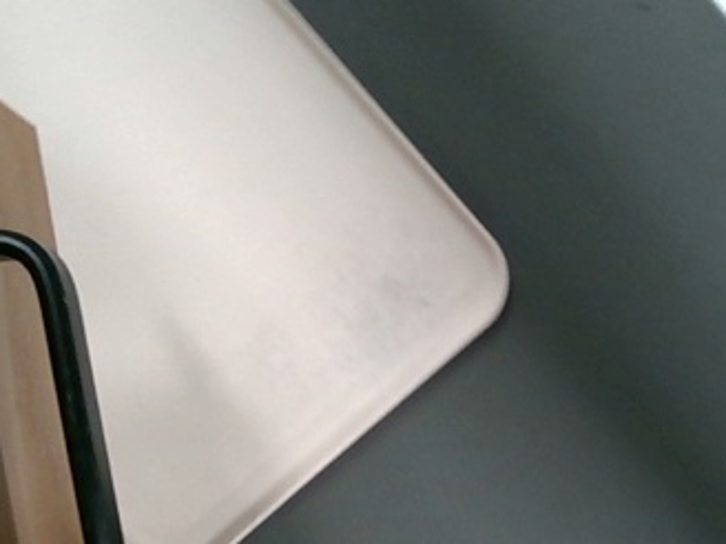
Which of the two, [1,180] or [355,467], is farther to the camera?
[355,467]

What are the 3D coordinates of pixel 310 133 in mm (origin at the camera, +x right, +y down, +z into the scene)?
(-29, -78, 500)

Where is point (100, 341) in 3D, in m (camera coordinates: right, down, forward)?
(-0.148, 0.040, 0.493)

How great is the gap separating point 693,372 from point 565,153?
14.7 cm

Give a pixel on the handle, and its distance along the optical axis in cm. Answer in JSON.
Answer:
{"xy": [78, 425], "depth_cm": 20.6}

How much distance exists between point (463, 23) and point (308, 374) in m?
0.220

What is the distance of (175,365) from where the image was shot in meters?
0.491

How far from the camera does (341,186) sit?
19.56 inches

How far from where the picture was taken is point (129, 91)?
0.506m

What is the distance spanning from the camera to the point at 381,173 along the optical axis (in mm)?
496

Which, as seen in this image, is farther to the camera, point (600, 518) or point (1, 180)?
point (600, 518)

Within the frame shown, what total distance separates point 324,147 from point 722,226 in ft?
0.769

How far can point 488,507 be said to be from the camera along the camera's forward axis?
47.6cm

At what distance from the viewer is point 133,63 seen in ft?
1.664

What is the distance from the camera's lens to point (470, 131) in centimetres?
49.6

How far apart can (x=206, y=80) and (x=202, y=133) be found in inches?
1.19

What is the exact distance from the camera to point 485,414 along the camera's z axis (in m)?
0.481
